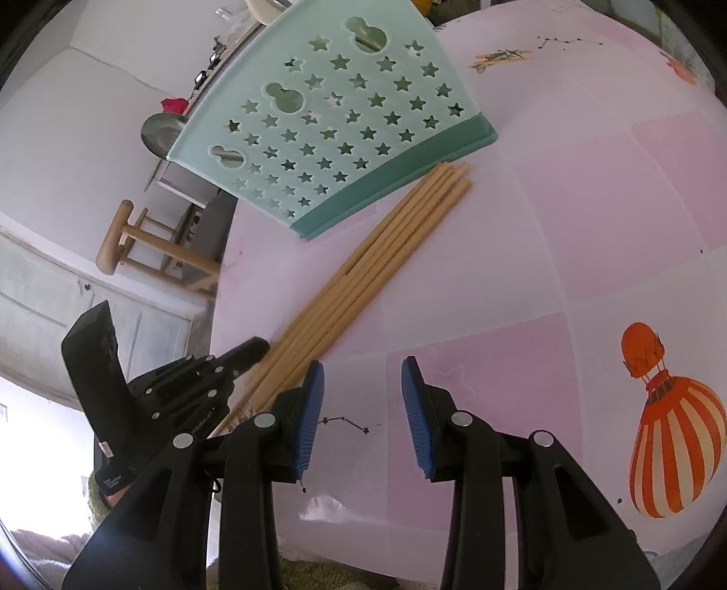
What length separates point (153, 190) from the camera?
57.65 inches

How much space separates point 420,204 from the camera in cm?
16.5

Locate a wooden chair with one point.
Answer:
(150,245)

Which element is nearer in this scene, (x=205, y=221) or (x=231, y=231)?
(x=231, y=231)

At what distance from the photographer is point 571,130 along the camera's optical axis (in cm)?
11.3

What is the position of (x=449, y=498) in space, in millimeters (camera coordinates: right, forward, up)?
(42, 101, -92)

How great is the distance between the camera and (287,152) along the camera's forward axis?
0.16m

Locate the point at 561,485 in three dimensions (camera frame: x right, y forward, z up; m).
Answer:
(0.056, 0.049, -0.052)

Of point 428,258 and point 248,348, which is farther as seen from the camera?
point 248,348

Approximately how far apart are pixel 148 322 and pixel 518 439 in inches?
82.36

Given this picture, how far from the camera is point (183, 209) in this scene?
5.420 feet

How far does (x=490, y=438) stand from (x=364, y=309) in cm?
11.8

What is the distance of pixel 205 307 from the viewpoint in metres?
1.71

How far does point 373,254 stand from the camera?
175 mm

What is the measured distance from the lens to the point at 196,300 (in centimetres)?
166.2

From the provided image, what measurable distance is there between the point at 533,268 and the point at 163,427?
22.5 centimetres

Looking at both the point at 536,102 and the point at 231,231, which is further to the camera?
the point at 231,231

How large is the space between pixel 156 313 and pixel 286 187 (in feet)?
6.44
